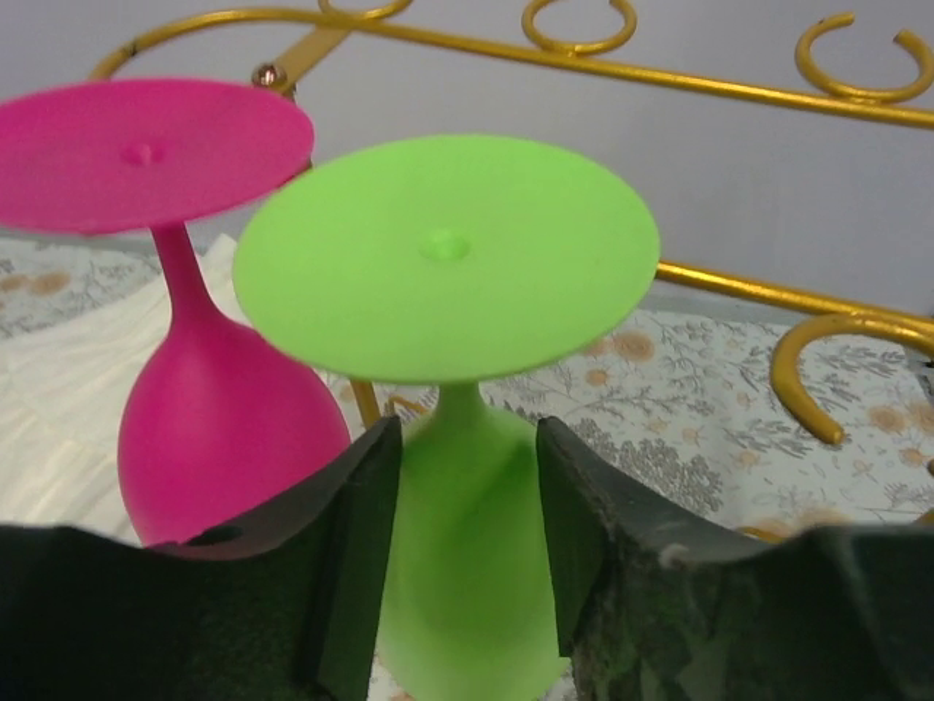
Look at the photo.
How far does the hand need to go straight ahead to be even with the rack at 838,98?
a. 0.065 m
b. 0.040 m
Answer: a
How much approach distance remains between the fingertips and the stem at 193,305?
a. 0.027 m
b. 0.016 m
Answer: a
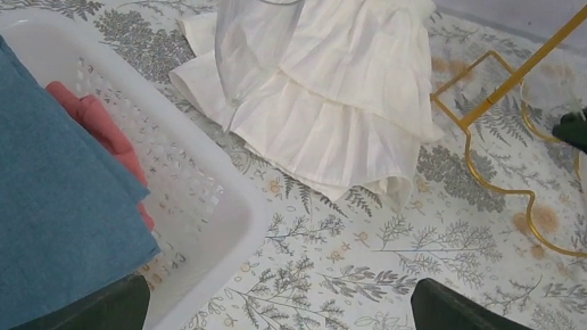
How far does the hand need to go straight ahead to be even with the blue cloth at 31,223?
a. 0.074 m
b. 0.114 m
Answer: b
How much approach distance remains between the fingertips and the white cloth at 342,118?
a. 0.574 m
b. 1.030 m
c. 0.320 m
d. 1.849 m
Answer: c
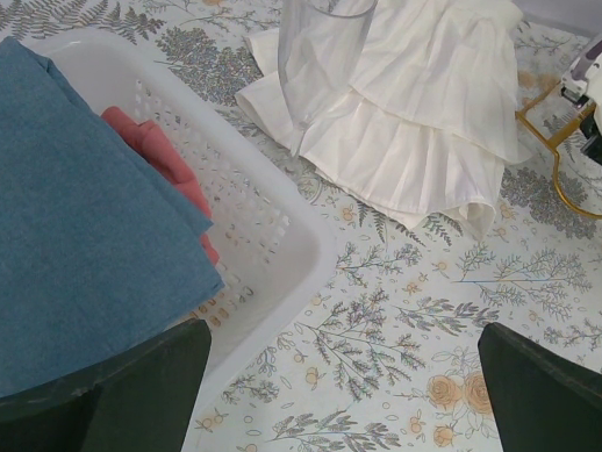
How far does the hand need to go straight ahead to be even with the blue cloth at 93,263?
a. 0.051 m
b. 0.023 m
c. 0.111 m
Answer: c
How much approach distance remains between the fingertips and the white cloth at 418,141?
a. 0.673 m
b. 0.315 m
Answer: b
